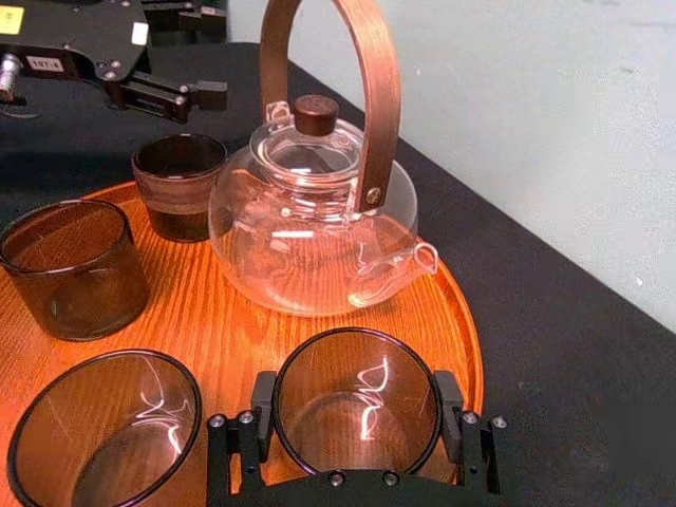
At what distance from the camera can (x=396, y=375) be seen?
19.0 centimetres

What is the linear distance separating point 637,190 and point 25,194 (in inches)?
19.34

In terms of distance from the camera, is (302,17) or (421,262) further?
(302,17)

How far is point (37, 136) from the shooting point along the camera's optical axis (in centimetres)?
43.5

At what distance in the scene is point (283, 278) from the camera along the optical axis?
247 mm

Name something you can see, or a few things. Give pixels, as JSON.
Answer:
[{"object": "glass", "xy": [356, 396]}]

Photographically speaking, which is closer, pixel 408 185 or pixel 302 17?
pixel 408 185

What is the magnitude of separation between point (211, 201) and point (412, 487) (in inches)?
8.25

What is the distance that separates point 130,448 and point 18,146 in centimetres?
37.2

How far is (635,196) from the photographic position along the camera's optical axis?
0.299m

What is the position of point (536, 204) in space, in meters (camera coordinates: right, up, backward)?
(0.175, 0.050, -0.371)

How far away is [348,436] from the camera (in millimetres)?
204

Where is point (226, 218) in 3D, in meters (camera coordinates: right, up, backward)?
(-0.070, 0.026, -0.256)

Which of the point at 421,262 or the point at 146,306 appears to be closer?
the point at 421,262

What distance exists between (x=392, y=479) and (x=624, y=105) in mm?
301

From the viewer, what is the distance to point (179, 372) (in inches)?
6.86

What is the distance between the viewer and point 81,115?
0.478 metres

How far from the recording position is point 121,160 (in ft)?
1.355
